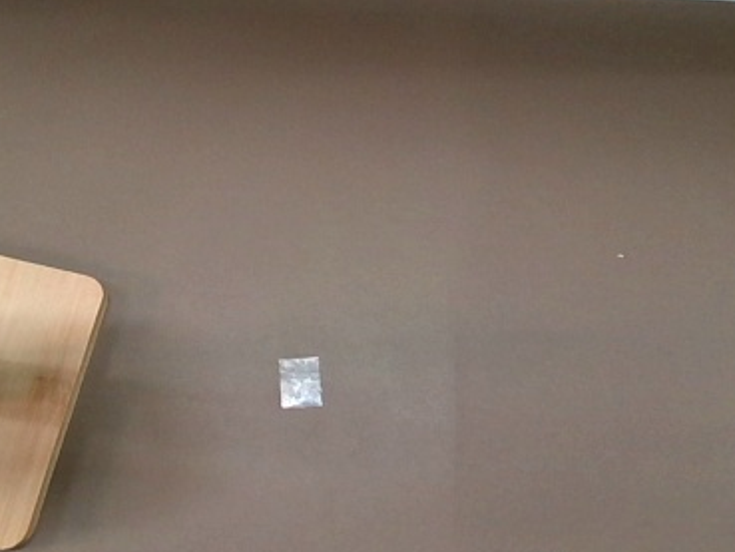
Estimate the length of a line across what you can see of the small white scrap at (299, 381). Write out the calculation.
Physical size ≈ 3.0 cm
Endpoints: (297, 357), (302, 407)
Apparent size = √((302 − 297)² + (407 − 357)²) = 50 px
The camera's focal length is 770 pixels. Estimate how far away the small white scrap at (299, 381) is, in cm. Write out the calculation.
Depth = focal length × physical size / apparent size = 770 × 3.0 / 50 = 46.2 cm
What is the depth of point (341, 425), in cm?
45.4
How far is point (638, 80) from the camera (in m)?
0.527
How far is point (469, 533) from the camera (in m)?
0.441
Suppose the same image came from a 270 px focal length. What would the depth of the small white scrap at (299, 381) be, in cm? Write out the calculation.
Depth = focal length × physical size / apparent size = 270 × 3.0 / 50 = 16.2 cm
